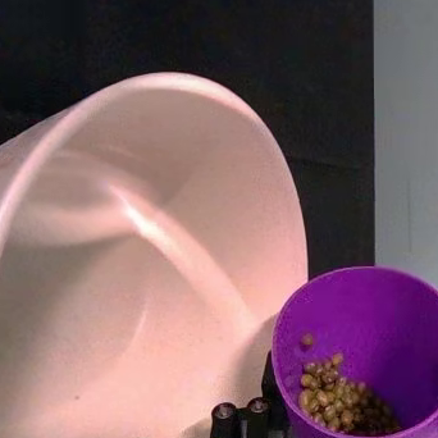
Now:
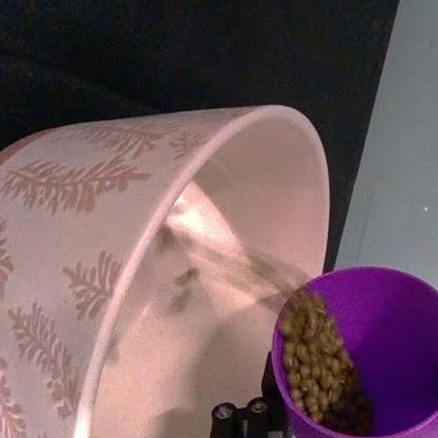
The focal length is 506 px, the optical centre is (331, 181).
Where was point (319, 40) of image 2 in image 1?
[283, 31]
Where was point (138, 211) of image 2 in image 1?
out of view
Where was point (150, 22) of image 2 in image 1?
[73, 44]
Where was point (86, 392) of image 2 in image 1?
out of view
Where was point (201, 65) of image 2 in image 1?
hidden
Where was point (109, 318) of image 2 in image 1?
out of view
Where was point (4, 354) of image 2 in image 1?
out of view
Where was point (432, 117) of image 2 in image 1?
out of view
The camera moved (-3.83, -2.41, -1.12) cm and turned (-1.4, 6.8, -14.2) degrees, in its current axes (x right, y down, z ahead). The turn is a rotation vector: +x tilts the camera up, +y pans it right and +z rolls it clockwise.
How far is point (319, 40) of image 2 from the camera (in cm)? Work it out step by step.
Same point in image 1: (283, 31)
Lens distortion: small
With the camera's turn undone = (283, 31) rotated by (1.4, -6.8, 14.2) degrees = (262, 0)
Shift in x = 262 − 319 = -57 px
Pixels from centre = 262 − 331 = -69 px
Depth = (focal length × move right − pixels from centre × move ahead) ÷ shift = (506 × (-3.83) − (-69) × (-1.12)) ÷ (-57) = (-1937.98 − 77.28) ÷ (-57) = -2015.26 ÷ (-57) = 35.4 cm
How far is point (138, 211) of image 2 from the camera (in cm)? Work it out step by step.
Same point in image 1: out of view, so can't triangulate
Estimated depth ≈ 10.4 cm
